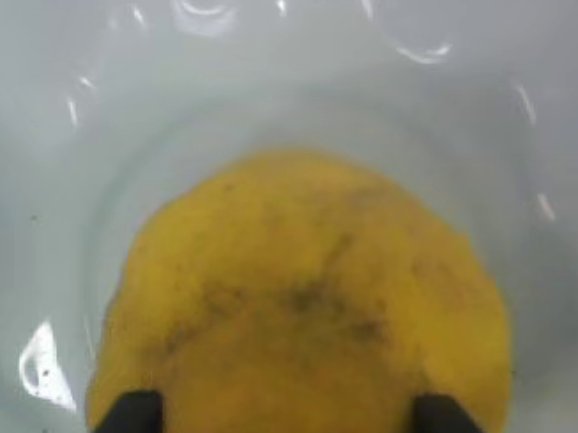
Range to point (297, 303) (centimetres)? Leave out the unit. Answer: 11.5
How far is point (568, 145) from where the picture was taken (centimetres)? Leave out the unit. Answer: 19.3
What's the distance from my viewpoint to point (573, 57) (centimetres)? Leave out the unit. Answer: 18.7
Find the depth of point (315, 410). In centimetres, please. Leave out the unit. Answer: 10.2
